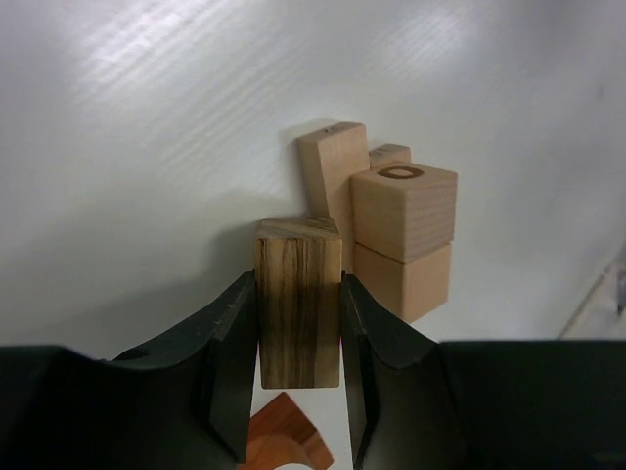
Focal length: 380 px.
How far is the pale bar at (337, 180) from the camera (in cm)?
16.2
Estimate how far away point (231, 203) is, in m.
0.142
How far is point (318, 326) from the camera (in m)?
0.136
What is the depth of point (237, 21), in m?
0.124
